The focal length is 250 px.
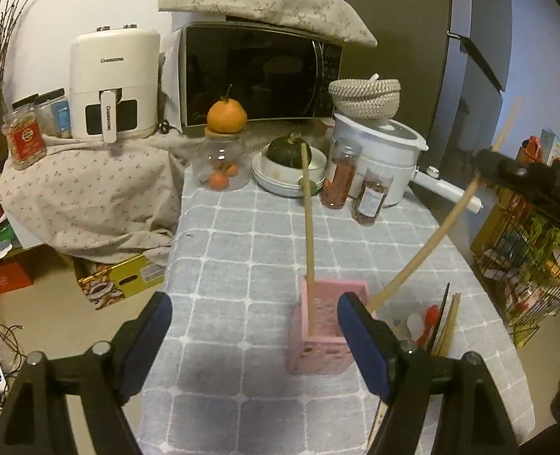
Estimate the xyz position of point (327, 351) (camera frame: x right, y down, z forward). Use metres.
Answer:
(0.048, 0.118, 0.220)

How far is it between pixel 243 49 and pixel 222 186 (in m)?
0.325

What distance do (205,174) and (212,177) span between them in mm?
22

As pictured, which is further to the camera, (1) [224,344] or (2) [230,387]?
(1) [224,344]

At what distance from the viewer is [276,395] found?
237 mm

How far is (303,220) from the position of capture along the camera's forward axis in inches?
19.60

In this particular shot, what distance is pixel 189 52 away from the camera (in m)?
0.411

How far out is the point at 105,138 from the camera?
0.417m

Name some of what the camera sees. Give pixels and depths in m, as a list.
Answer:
- white pot (384,152): 0.478 m
- grey checked tablecloth (248,259): 0.395 m
- squash (290,163): 0.525 m
- pink holder (327,327): 0.307 m
- microwave (257,82): 0.536 m
- air fryer (112,82): 0.395 m

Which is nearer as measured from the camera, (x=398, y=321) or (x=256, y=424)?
(x=256, y=424)

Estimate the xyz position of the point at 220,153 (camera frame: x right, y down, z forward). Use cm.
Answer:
(-12.4, -15.8, 51.3)

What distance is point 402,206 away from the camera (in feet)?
1.971

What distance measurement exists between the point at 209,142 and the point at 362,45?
522mm

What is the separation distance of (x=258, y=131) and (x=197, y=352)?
1.822 ft

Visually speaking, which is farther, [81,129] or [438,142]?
[438,142]

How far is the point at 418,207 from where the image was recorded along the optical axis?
0.611m

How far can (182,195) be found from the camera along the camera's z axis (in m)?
0.538

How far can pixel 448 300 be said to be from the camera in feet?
1.232
